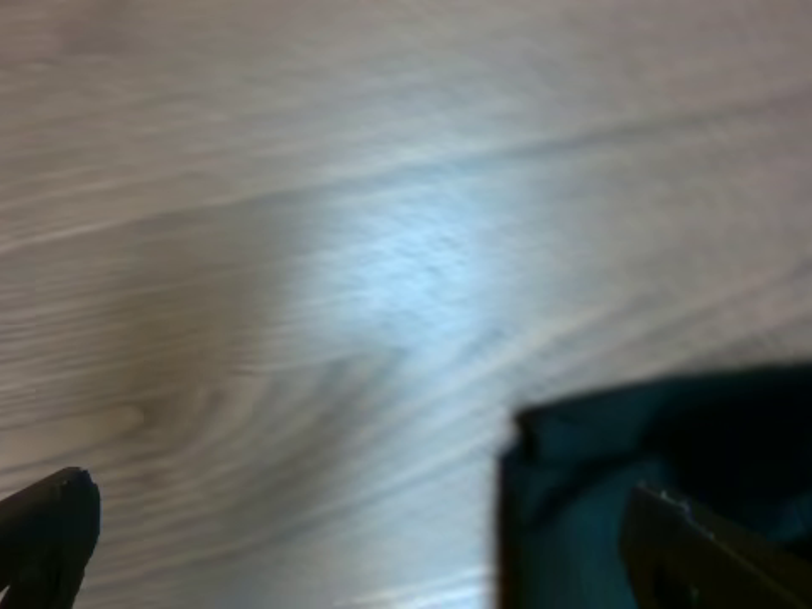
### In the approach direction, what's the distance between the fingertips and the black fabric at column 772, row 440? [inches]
5.8 in

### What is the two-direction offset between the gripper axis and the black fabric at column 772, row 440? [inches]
8.1 in to the right, 4.3 in down

